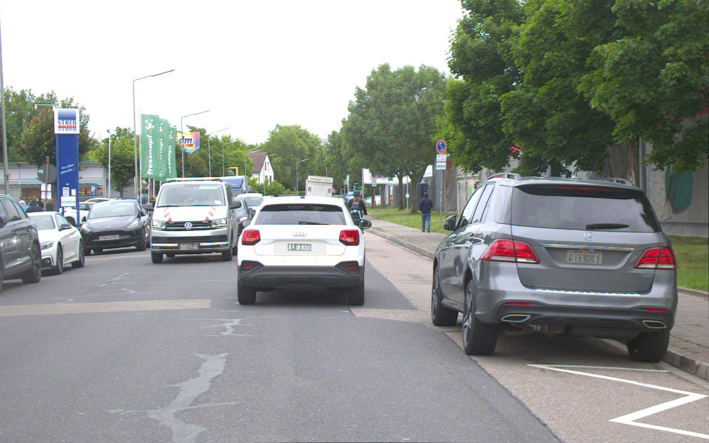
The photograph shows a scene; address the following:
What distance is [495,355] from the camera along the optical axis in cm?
1199

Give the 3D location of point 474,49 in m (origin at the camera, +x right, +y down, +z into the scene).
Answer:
(4.10, -5.56, 42.26)

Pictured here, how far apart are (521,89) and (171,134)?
41730 millimetres

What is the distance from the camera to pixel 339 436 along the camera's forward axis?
7.97 meters

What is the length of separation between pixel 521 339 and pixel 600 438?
13.1 feet

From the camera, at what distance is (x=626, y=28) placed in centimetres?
2522

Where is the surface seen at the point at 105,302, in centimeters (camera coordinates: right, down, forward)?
(-363, 125, 1864)

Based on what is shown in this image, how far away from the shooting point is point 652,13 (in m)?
23.4

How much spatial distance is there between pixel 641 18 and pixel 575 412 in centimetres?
1564

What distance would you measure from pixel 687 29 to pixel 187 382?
50.0 feet

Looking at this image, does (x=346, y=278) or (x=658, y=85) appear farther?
(x=658, y=85)

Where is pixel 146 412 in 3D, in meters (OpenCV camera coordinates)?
(-1.44, 1.36, 8.86)

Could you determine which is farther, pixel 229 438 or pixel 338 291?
pixel 338 291

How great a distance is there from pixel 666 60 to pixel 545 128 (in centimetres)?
1156

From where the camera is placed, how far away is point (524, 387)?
10355 mm

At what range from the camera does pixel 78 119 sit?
2419 inches

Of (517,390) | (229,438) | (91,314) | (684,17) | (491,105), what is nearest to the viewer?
(229,438)

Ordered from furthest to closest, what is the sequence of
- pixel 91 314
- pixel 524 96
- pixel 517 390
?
1. pixel 524 96
2. pixel 91 314
3. pixel 517 390

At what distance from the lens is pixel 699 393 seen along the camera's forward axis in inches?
416

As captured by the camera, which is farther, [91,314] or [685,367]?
[91,314]

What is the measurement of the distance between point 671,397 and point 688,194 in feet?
89.2

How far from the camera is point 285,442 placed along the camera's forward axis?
25.6ft

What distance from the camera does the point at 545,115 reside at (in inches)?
1354
